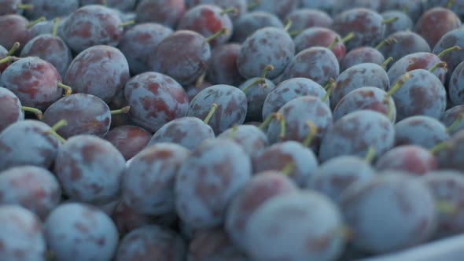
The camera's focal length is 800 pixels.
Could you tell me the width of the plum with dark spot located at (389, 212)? 3.6 centimeters.
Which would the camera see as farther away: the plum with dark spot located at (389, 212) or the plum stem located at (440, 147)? The plum stem.
